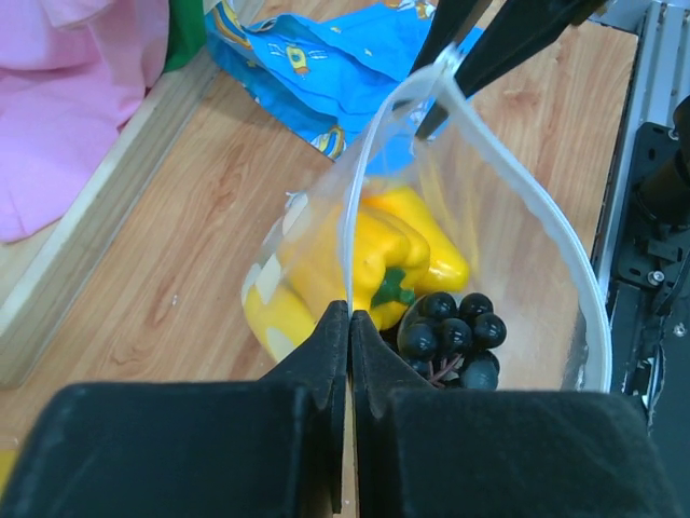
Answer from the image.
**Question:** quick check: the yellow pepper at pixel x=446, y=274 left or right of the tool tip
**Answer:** right

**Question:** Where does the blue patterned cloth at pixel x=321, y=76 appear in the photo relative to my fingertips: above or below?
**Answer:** above

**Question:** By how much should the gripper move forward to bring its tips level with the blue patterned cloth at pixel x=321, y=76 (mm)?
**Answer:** 352mm

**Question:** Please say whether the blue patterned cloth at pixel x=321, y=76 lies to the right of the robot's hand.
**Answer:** no

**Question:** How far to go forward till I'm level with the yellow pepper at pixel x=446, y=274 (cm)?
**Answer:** 8.0cm

